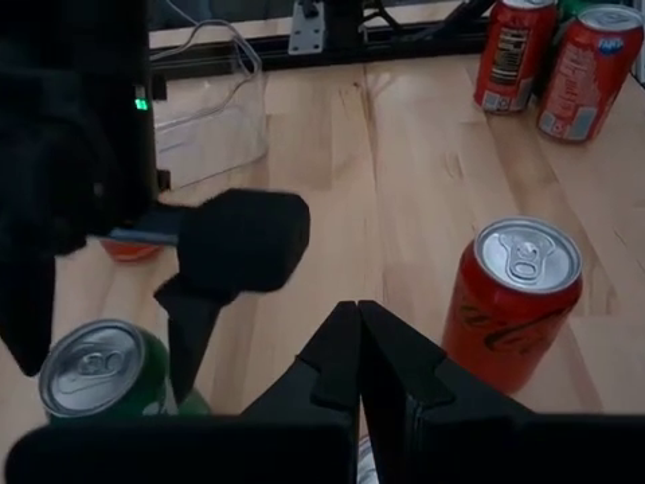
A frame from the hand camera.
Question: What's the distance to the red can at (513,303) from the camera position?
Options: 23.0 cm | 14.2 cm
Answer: 23.0 cm

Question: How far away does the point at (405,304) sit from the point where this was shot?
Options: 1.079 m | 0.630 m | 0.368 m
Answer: 0.368 m

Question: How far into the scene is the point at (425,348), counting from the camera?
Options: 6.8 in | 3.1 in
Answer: 3.1 in

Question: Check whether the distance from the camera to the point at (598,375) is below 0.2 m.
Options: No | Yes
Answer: No

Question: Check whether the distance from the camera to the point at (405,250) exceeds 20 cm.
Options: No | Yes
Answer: Yes

